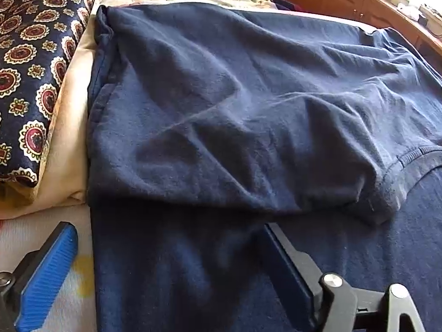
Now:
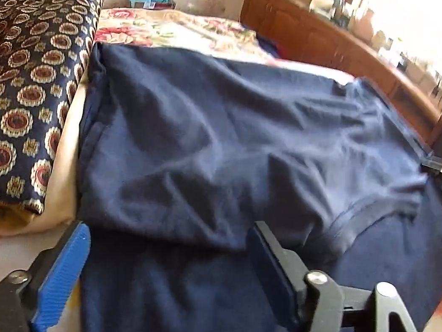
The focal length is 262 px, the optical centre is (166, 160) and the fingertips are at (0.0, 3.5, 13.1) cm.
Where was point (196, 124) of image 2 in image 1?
[218, 73]
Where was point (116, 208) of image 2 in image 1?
[130, 172]
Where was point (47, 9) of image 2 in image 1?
out of view
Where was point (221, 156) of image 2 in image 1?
[250, 103]
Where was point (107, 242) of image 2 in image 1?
[121, 212]
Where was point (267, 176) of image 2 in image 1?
[307, 122]
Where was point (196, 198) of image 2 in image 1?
[226, 152]
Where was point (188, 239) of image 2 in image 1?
[219, 201]
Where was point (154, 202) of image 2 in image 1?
[176, 160]
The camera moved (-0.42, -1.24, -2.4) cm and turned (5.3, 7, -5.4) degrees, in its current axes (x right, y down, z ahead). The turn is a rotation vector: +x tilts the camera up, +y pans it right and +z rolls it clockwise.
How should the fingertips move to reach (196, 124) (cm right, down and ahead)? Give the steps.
Match in image 1: (218, 73)
Lens distortion: too large to triangulate
Depth by eye: about 19.5 cm
Right of the camera = (x - centre x) * depth / focal length = (196 - 166) * 19.5 / 262 = 2.2 cm
Down from the camera = (y - centre y) * depth / focal length = (124 - 160) * 19.5 / 262 = -2.7 cm
From the fingertips = (right, down, depth) - fingertips = (2.2, -2.7, 19.5) - (0.0, 3.5, 13.1) = (2.2, -6.2, 6.4) cm
Is that point where the fingertips would close? no
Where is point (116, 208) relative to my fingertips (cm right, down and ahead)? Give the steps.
Match in image 1: (130, 172)
Lens distortion: small
Corrected for the turn = (130, 172) rotated by (-5.3, -7, 5.4) degrees = (94, 192)
Shift in x = 94 - 116 = -22 px
Pixels from centre = 94 - 166 = -72 px
Depth = (focal length * move right - pixels from centre * move ahead) / shift = (262 * (-0.42) - (-72) * (-2.4)) / (-22) = (-110.04 - 172.8) / (-22) = -282.84 / (-22) = 12.9 cm
Right of the camera = (x - centre x) * depth / focal length = (116 - 166) * 12.9 / 262 = -2.5 cm
Down from the camera = (y - centre y) * depth / focal length = (208 - 160) * 12.9 / 262 = 2.4 cm
From the fingertips = (right, down, depth) - fingertips = (-2.5, 2.4, 12.9) - (0.0, 3.5, 13.1) = (-2.5, -1.1, -0.2) cm
Is that point where the fingertips would close? maybe
